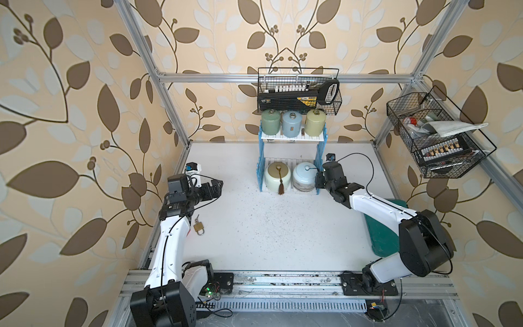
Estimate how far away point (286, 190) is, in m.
0.99
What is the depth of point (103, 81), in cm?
66.0
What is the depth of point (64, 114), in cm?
54.1
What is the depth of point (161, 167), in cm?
102.2
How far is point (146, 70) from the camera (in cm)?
89.3
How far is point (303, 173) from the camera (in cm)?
92.0
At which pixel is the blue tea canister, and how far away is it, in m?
(291, 122), 0.810 m
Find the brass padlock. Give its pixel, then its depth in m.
(198, 227), 0.893 m
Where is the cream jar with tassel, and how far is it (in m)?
(277, 174), 0.928 m
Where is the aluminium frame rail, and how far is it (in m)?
(157, 79), 0.932 m
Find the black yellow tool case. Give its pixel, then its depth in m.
(311, 99), 0.835 m
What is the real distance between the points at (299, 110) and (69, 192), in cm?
82.5
